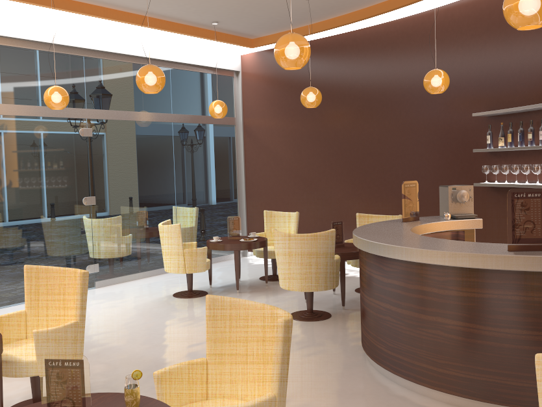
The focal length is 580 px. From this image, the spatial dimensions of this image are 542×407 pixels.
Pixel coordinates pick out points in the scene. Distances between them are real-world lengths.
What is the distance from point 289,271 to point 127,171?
3774 mm

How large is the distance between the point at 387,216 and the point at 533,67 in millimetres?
2578

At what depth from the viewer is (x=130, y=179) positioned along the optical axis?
29.3ft

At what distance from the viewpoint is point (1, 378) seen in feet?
11.9

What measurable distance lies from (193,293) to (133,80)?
11.5ft

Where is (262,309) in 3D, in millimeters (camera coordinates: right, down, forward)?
(-46, 566, 3081)

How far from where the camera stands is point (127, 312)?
7.01 metres

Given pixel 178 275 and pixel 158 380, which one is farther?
pixel 178 275

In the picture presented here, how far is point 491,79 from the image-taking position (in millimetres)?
7209

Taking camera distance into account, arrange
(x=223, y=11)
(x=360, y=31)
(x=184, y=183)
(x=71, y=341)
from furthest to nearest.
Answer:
1. (x=184, y=183)
2. (x=360, y=31)
3. (x=223, y=11)
4. (x=71, y=341)

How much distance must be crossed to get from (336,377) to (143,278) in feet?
16.9

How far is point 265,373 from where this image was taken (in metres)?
3.04

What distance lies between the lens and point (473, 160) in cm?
756

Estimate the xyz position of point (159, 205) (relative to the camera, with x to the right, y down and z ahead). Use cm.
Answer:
(-183, 3, 939)

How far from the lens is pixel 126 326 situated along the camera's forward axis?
637cm

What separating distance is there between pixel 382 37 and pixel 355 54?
1.81 feet

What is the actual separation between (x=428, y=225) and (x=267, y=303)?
8.00 ft

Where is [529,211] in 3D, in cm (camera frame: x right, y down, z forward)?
(171, 5, 384)

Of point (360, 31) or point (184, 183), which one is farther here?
point (184, 183)

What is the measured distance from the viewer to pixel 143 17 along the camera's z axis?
27.6 feet

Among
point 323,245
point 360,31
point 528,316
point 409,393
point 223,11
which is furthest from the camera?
point 360,31

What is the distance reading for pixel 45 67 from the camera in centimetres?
780

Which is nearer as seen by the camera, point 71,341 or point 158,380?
point 158,380
